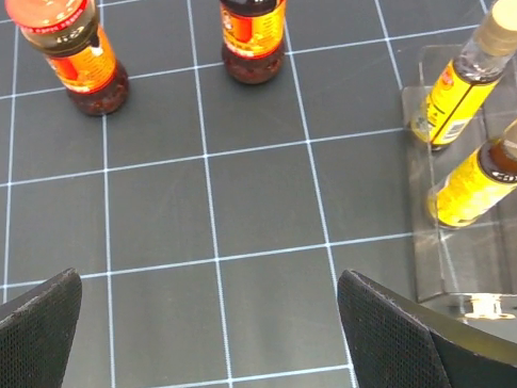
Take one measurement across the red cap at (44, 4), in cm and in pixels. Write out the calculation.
True span ≈ 6.4 cm
Opposite edges: (5, 4), (85, 4)
Span in pixels = 85 − 5 = 80 px
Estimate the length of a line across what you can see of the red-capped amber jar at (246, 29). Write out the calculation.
True span ≈ 5.6 cm
Opposite edges: (223, 29), (284, 29)
Span in pixels = 284 − 223 = 61 px
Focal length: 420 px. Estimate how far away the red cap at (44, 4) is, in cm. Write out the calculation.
Distance from the camera = focal length × true span ÷ span in pixels = 420 × 6.4 ÷ 80 = 33.6 cm
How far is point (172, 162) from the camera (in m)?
0.42
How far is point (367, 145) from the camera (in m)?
0.41
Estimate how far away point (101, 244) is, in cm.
40.6
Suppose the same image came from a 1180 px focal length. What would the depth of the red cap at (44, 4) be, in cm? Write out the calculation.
Distance from the camera = focal length × true span ÷ span in pixels = 1180 × 6.4 ÷ 80 = 94.4 cm
